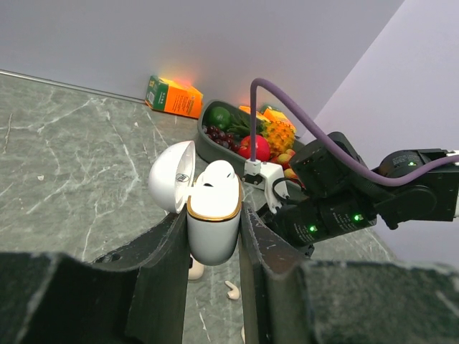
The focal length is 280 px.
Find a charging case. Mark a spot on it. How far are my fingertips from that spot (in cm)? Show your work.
Where the fingertips would meet: pixel (217, 207), depth ≈ 14.9 cm
Charging case: pixel (212, 198), depth ≈ 11.9 cm
Forward = object depth − fingertip depth = 11.9 − 14.9 = -3.0 cm
Right of the fingertips ≈ -0.1 cm
Down from the fingertips ≈ -0.7 cm
Distance = √(forward² + right² + down²) = √((-3.0)² + (-0.1)² + (-0.7)²) = 3.1 cm
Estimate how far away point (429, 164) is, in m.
0.272
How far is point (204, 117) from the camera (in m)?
0.693
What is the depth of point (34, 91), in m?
0.546
